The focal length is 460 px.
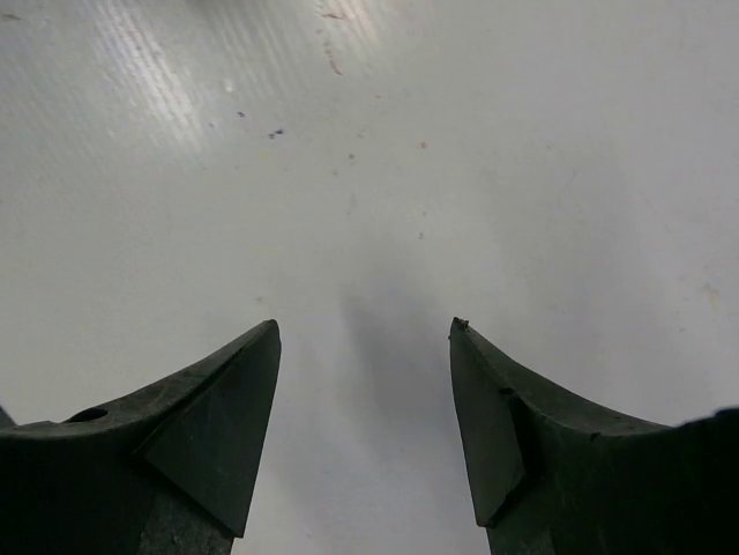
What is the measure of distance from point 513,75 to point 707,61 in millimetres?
86

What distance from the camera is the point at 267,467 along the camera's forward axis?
236mm

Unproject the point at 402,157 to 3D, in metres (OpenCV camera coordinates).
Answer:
(0.010, -0.051, 0.199)

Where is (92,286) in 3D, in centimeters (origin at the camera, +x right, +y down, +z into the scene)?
(-13.0, 0.5, 20.5)

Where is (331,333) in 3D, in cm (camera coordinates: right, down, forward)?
(-2.2, 2.8, 21.8)

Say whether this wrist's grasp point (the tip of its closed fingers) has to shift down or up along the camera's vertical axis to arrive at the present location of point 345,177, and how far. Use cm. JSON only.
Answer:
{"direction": "up", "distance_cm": 6.1}

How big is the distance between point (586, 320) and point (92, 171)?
23.7 centimetres

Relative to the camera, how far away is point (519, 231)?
211 millimetres

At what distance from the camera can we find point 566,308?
223mm

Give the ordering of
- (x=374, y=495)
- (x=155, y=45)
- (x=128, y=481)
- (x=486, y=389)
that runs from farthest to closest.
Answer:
(x=374, y=495), (x=155, y=45), (x=486, y=389), (x=128, y=481)

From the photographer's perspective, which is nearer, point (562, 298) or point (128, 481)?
point (128, 481)

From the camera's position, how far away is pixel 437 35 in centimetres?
18.6

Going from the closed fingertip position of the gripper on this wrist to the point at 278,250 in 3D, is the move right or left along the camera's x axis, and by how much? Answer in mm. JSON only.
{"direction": "left", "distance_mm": 40}

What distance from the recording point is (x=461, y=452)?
24.2 centimetres

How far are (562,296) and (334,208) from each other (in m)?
0.118

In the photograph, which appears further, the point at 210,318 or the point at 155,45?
the point at 210,318

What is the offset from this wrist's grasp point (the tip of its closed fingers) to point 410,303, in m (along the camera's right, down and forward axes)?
(0.020, -0.005, 0.068)

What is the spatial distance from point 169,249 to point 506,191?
0.154 meters

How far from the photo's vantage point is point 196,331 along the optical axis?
0.702 ft

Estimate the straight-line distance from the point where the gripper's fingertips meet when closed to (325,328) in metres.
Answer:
0.072

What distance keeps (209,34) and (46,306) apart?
0.142 m

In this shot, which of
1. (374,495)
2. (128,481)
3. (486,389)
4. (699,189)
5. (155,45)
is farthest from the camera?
(374,495)

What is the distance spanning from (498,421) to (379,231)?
131 millimetres

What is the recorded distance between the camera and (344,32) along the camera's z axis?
7.23 inches

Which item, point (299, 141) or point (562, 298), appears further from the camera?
point (562, 298)

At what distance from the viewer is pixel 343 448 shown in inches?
9.29

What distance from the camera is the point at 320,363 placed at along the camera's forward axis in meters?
0.222
